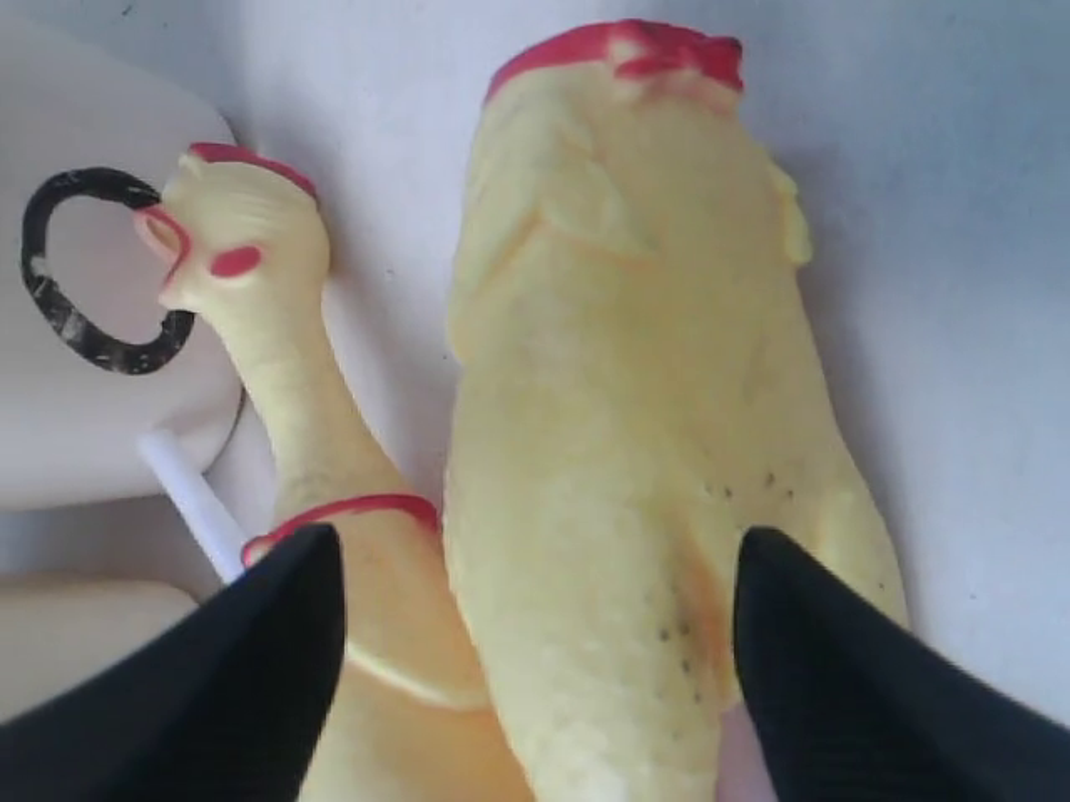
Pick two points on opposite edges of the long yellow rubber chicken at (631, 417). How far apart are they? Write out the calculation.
Real size: about 12.2 cm
Edges: (533, 50), (718, 737)
Size in the image = sqrt((718 - 533)^2 + (737 - 50)^2) = 711 px
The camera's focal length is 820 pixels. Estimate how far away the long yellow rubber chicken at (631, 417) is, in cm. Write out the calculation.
Depth = focal length * real size / size in the image = 820 * 12.2 / 711 = 14.1 cm
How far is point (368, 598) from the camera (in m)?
0.172
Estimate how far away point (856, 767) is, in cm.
7.9
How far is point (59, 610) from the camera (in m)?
0.274
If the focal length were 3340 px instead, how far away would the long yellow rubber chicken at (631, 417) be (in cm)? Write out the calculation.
Depth = focal length * real size / size in the image = 3340 * 12.2 / 711 = 57.3 cm
